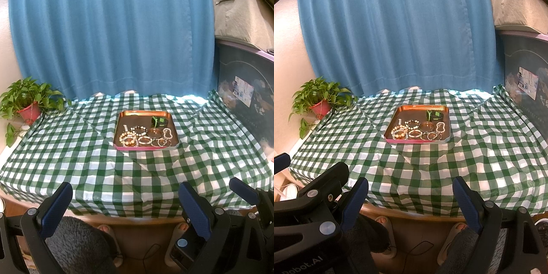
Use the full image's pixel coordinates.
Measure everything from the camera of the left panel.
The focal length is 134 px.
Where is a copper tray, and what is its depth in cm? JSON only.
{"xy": [135, 119], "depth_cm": 62.7}
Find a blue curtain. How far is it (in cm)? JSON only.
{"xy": [111, 45], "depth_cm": 58.3}
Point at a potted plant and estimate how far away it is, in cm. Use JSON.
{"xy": [26, 99], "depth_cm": 58.1}
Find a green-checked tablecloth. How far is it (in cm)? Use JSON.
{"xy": [80, 160], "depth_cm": 46.9}
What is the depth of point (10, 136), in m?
0.58
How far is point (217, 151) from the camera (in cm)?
43.4
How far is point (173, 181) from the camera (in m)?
0.37
